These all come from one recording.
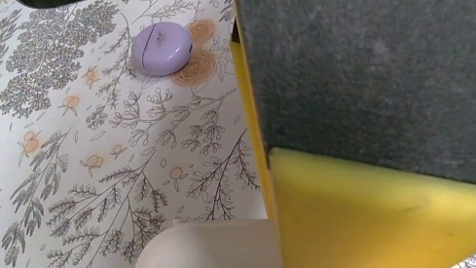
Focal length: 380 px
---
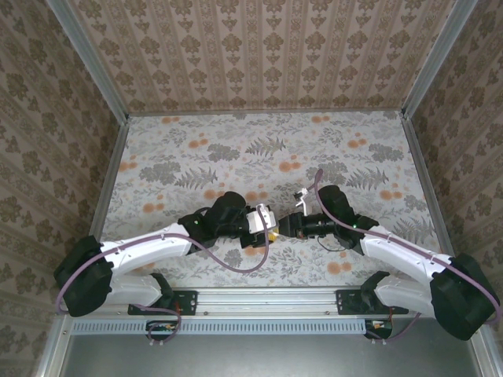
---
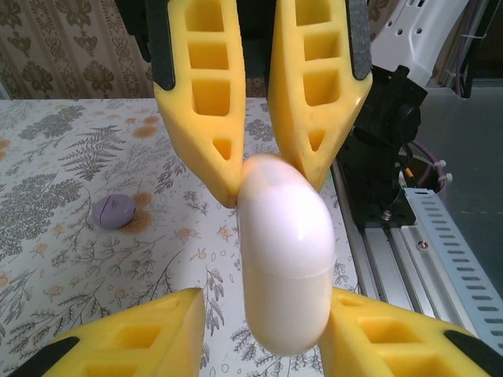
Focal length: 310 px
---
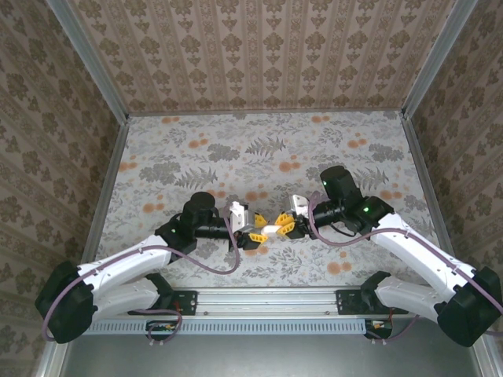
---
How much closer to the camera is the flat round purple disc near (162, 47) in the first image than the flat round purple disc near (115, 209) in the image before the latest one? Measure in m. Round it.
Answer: 0.07
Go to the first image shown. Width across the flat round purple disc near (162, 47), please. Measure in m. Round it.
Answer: 0.05
